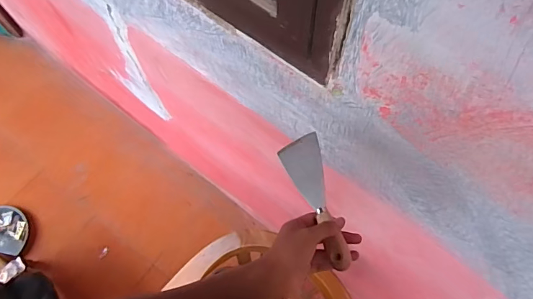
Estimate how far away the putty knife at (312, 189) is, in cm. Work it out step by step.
Opposite edges: (299, 137), (336, 270)
Real span across the view ~ 19.9 cm
Span in the image = sqrt((336 - 299)**2 + (270 - 137)**2) = 138 px
Focal length ~ 420 px
Depth = focal length * real span / span in the image = 420 * 19.9 / 138 = 60.6 cm
